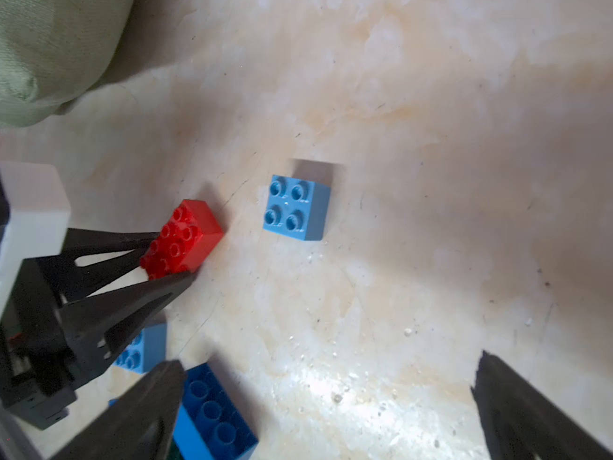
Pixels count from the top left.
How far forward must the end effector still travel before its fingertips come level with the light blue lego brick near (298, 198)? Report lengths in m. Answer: 0.103 m
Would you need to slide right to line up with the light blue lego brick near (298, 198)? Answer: No
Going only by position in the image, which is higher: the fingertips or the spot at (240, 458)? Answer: The fingertips
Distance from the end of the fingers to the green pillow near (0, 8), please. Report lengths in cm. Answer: 27.5 cm
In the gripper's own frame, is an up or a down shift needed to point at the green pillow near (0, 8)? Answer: Up
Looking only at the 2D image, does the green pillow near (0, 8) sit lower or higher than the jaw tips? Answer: Higher
